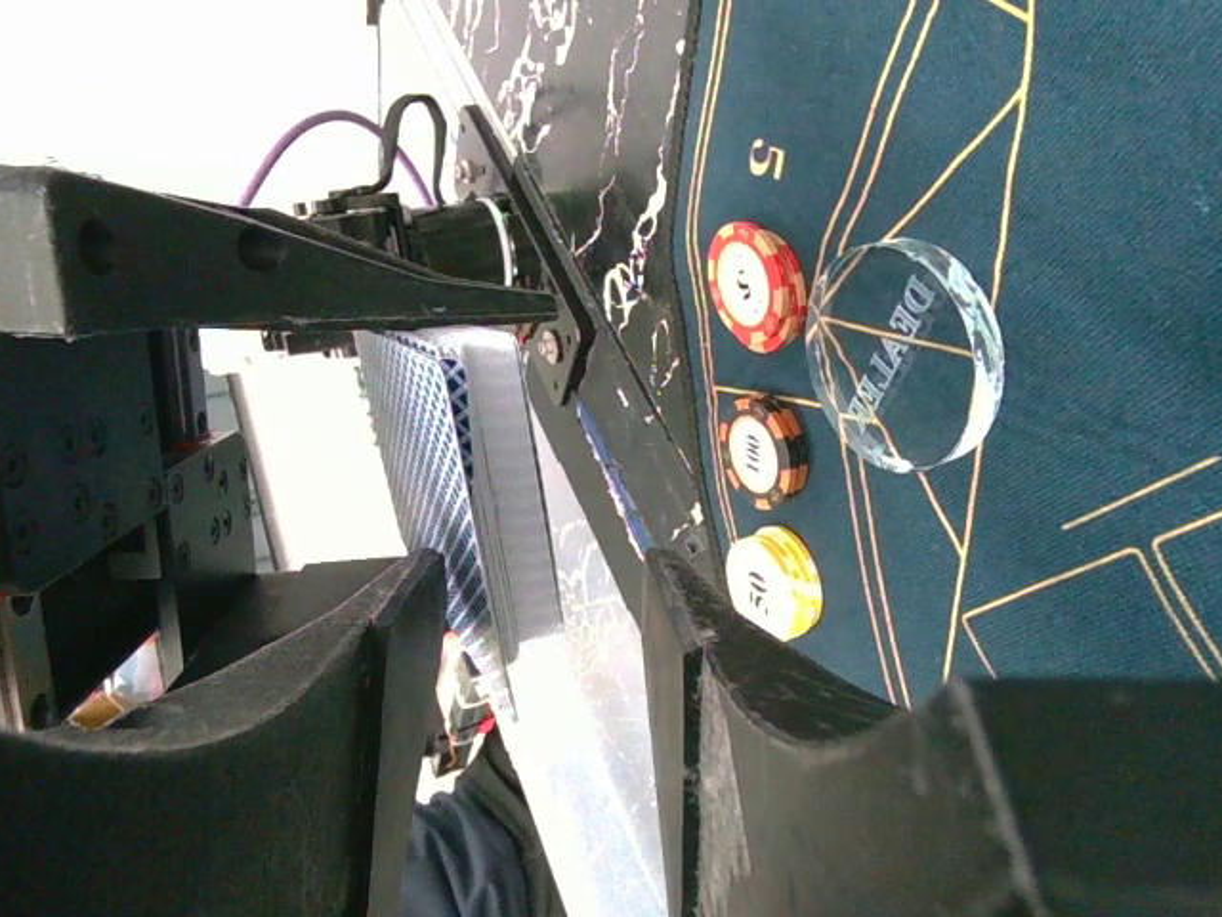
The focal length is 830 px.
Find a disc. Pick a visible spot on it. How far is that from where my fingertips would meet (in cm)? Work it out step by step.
Where the fingertips would meet: at (538, 565), depth ≈ 14.9 cm
Disc: at (751, 266), depth ≈ 26.8 cm
Forward = object depth - fingertip depth = 26.8 - 14.9 = 11.9 cm
Right of the fingertips ≈ 6.3 cm
Down from the fingertips ≈ -8.2 cm
Total distance = sqrt(forward^2 + right^2 + down^2) = sqrt(11.9^2 + 6.3^2 + (-8.2)^2) = 15.8 cm
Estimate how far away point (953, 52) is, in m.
0.19
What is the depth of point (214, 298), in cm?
13.8
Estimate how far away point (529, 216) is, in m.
0.47
